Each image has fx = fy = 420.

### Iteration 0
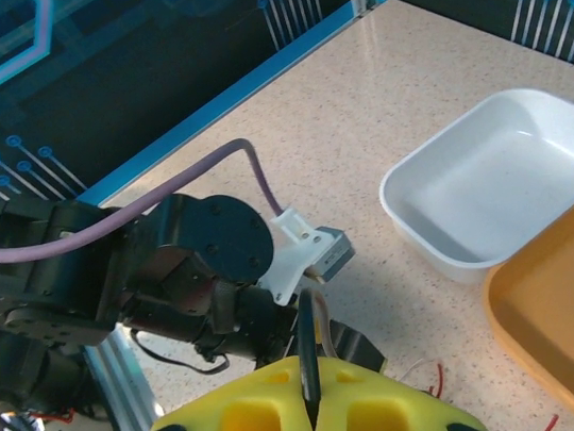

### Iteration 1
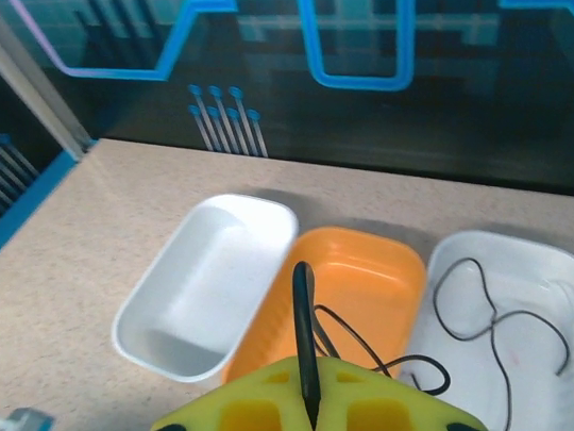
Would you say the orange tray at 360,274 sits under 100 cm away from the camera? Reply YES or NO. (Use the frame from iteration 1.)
YES

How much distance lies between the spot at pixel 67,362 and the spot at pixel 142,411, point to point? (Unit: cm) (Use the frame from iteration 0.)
Roughly 10.0 cm

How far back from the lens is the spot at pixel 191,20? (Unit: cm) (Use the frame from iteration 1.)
Roughly 56.6 cm

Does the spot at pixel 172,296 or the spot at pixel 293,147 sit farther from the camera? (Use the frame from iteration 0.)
The spot at pixel 293,147

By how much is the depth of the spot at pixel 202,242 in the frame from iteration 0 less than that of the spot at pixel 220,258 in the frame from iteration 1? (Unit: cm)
36.5 cm

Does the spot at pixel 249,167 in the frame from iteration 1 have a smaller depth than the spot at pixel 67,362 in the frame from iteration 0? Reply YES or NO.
NO

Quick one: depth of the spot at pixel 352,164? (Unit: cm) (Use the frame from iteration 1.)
Roughly 65.6 cm

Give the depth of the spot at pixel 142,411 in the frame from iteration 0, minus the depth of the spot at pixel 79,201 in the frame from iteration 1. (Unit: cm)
-27.9 cm

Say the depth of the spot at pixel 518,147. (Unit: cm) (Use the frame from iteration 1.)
Roughly 52.2 cm

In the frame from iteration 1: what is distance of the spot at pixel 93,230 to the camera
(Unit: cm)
Roughly 69.1 cm

